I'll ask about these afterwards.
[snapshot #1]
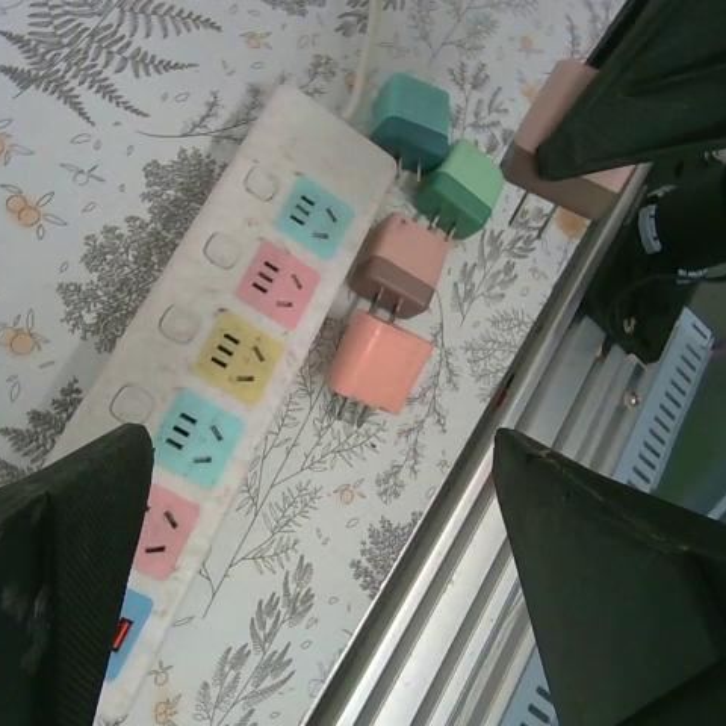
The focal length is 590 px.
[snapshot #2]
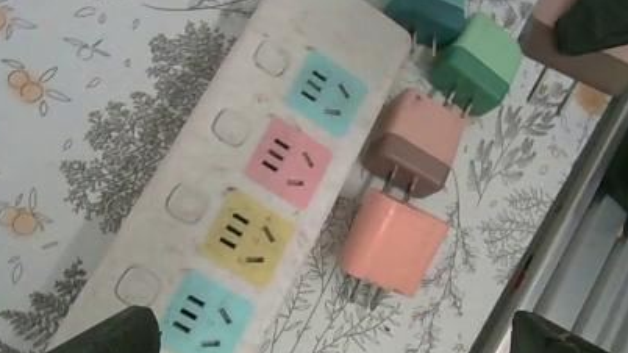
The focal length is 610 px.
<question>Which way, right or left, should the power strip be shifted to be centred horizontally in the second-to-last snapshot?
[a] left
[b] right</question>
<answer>[b] right</answer>
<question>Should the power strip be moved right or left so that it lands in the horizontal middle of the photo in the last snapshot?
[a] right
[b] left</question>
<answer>[a] right</answer>
